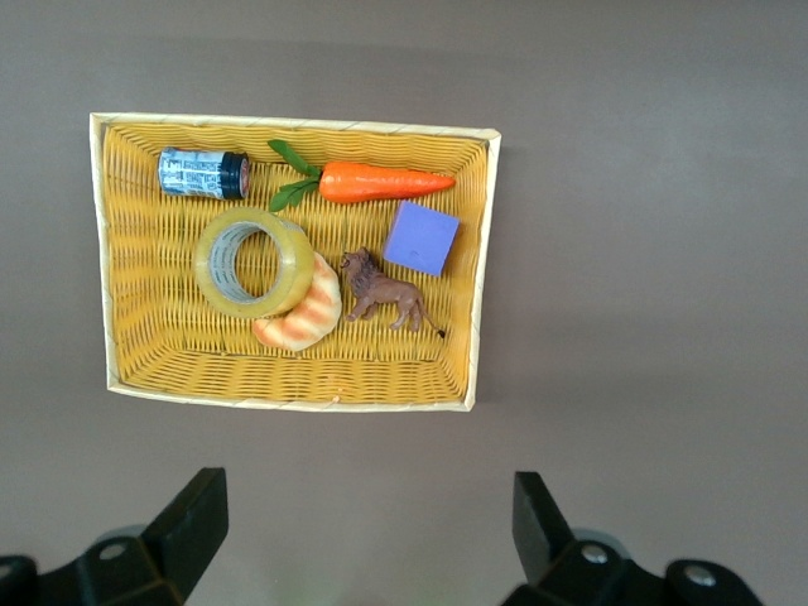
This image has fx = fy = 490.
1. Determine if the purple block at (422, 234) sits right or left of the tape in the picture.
right
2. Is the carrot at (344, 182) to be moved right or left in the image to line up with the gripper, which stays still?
right
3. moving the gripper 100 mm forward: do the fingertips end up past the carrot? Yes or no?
No.
